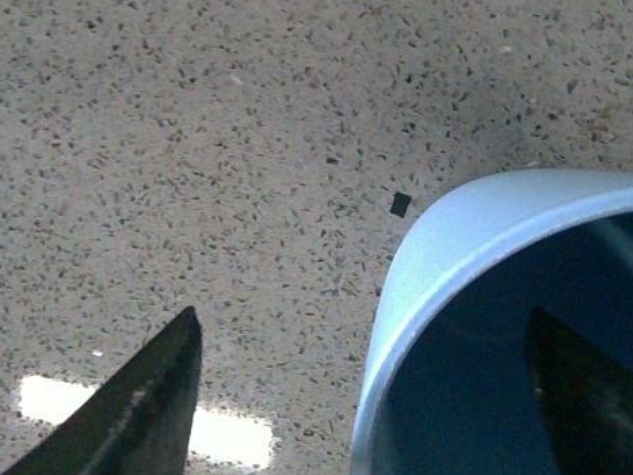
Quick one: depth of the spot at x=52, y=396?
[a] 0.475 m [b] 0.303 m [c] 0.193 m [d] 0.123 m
c
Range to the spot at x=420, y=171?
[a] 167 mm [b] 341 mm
a
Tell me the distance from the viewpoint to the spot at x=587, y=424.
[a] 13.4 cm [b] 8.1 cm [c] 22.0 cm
b
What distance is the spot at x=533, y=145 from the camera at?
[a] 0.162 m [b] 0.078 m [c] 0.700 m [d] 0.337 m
a
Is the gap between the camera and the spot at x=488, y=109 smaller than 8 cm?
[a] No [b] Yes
a
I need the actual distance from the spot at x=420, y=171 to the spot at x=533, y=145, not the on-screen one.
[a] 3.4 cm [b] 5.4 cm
a
